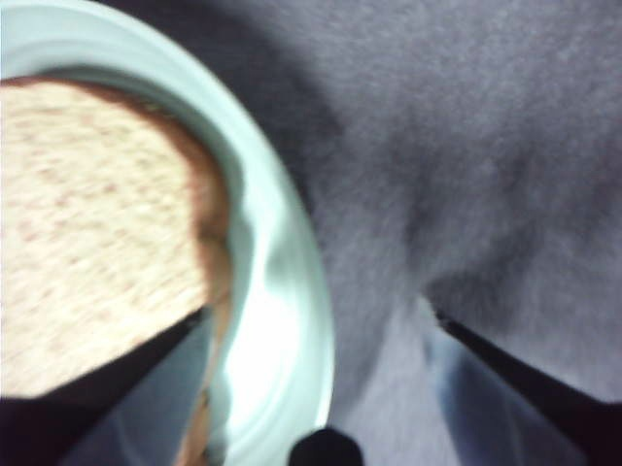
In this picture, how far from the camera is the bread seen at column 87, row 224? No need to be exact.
15cm.
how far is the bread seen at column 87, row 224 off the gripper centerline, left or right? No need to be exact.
Left 8cm.
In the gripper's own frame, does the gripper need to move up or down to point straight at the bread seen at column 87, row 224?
Up.
